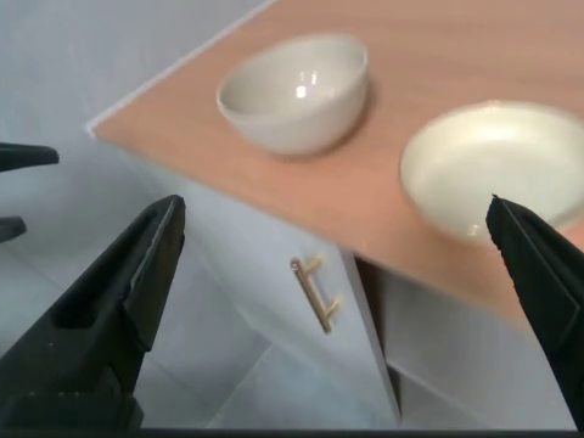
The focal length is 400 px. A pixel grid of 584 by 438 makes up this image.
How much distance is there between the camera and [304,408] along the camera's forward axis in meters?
0.980

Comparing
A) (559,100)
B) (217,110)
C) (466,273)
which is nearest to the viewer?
(466,273)

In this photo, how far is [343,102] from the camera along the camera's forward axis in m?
0.324

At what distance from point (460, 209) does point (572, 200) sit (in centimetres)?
7.5

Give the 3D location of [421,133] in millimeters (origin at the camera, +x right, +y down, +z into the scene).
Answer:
(107, -71, 320)

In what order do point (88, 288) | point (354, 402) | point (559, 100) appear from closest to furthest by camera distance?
point (88, 288)
point (559, 100)
point (354, 402)

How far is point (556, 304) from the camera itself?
3.28 inches

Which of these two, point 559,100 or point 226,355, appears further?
point 226,355

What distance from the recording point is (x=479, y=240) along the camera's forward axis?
10.03 inches

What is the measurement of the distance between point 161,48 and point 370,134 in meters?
0.409

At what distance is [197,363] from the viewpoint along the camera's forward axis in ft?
3.143

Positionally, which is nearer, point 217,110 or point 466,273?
point 466,273

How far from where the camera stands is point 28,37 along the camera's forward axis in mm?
496

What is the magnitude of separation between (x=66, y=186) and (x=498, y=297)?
58.3cm

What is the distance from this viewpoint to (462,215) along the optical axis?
277mm

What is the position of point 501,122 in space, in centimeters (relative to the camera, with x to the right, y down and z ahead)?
(17.5, -8.1, 31.9)

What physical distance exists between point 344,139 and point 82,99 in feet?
1.317

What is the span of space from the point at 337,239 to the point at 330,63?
0.209m

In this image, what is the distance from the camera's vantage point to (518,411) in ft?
1.604

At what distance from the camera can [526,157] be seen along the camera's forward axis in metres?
0.303

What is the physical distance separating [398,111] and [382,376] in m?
0.422

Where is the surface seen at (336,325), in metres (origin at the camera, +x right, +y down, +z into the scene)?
(0.063, 0.149, 0.551)

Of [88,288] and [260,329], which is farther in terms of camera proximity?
[260,329]
